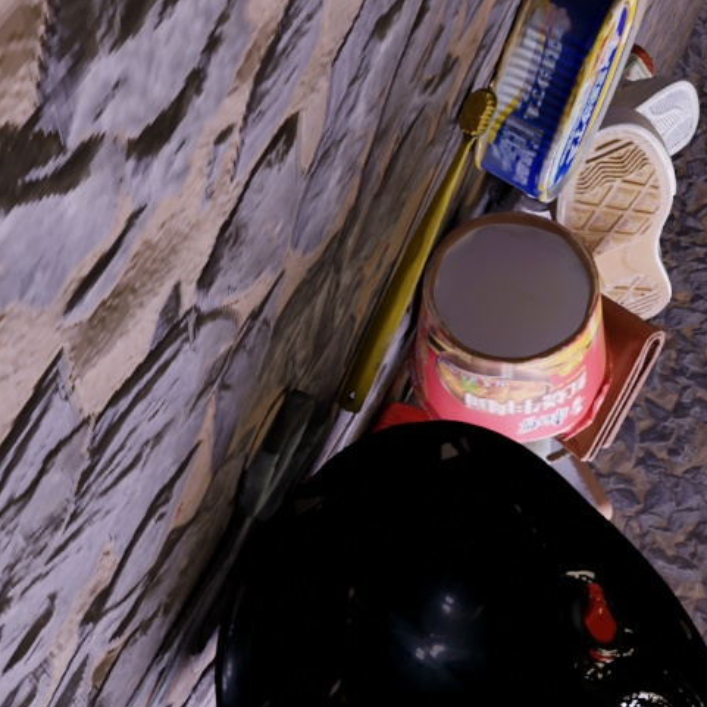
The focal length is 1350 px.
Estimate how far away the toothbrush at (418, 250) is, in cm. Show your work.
Edge pixels: (486, 88), (347, 410)
Real span across the view ≈ 18.6 cm
Span in the image = √((486 - 347)² + (410 - 88)²) = 351 px
Distance from the camera = focal length × real span / span in the image = 1350 × 18.6 / 351 = 71.5 cm
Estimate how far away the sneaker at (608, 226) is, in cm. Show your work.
Edge pixels: (619, 109), (612, 301)
Real span across the view ≈ 13.9 cm
Span in the image = √((619 - 612)² + (301 - 109)²) = 192 px
Distance from the camera = focal length × real span / span in the image = 1350 × 13.9 / 192 = 97.7 cm
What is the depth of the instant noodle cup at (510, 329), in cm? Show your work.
Edge pixels: (525, 212), (525, 445)
Real span across the view ≈ 14.9 cm
Span in the image = 445 - 212 = 233 px
Distance from the camera = focal length × real span / span in the image = 1350 × 14.9 / 233 = 86.3 cm
